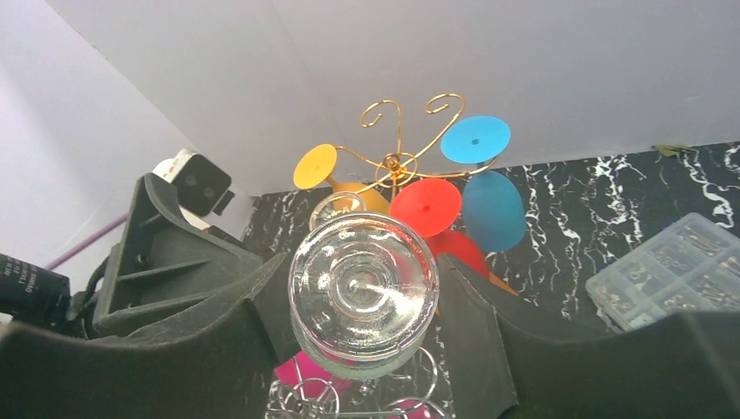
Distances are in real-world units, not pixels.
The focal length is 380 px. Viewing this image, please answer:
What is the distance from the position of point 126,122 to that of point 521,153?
846mm

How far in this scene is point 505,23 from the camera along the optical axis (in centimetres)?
57.8

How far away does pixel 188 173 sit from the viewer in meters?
0.286

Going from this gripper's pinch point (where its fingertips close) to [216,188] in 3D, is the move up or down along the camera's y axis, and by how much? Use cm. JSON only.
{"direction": "up", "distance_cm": 4.0}

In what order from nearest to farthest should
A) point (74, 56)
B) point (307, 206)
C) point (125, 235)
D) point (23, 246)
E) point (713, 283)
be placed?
point (125, 235), point (713, 283), point (23, 246), point (74, 56), point (307, 206)

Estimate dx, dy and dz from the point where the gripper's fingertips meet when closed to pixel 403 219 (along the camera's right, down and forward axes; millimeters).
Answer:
(36, -13, 241)

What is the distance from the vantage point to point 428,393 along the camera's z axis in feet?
1.992

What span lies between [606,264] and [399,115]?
0.453 metres

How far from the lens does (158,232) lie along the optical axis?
0.219 meters

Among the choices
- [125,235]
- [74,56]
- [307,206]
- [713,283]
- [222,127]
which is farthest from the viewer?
[307,206]

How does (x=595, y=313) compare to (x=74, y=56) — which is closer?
(x=595, y=313)

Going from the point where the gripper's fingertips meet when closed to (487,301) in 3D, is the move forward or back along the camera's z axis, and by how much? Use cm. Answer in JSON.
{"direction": "back", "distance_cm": 5.7}

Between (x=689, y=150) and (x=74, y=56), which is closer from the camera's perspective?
(x=689, y=150)

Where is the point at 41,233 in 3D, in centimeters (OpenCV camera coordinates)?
(-58.6, 3.6, 66.5)

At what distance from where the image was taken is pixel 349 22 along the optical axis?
62.8 cm

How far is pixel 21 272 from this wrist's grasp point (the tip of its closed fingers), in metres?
0.216

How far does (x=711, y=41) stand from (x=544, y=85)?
0.723ft

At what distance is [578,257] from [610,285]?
0.264ft

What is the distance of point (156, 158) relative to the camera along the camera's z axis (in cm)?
87.5

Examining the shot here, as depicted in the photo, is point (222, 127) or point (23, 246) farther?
point (222, 127)

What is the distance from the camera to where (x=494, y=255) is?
0.704 metres

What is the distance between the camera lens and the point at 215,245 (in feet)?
0.644

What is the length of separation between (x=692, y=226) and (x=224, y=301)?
69.9 centimetres

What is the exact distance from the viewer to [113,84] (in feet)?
2.611

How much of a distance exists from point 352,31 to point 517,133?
0.369 metres

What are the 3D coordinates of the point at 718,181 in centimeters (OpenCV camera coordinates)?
(57.9, -5.4, 62.2)

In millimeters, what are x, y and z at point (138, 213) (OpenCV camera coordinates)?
(-135, 0, 219)
